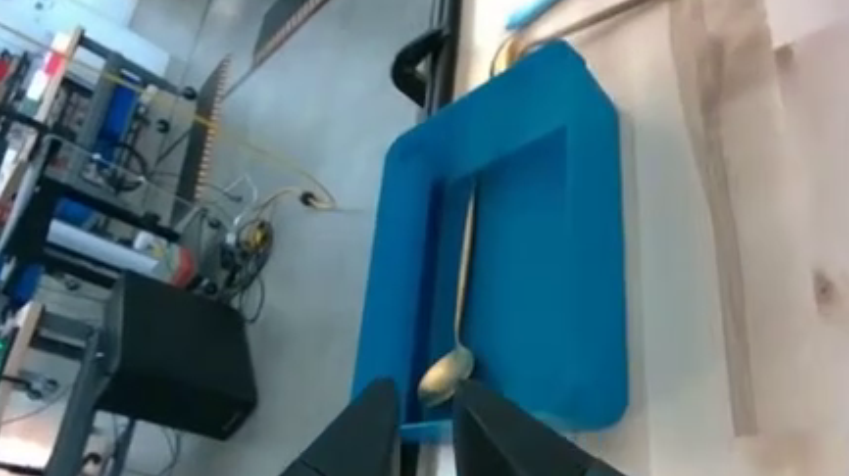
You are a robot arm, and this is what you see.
Q1. How much do the fingers need to go left or right to get in line with the blue bin at x=522, y=142 in mm? Answer in JSON. Positive means right.
A1. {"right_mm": 111}

Q2. Robot, how far forward along the gripper's axis is the blue bin at x=522, y=142 from your fingertips in mm? Answer in JSON.
A2. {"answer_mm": 421}

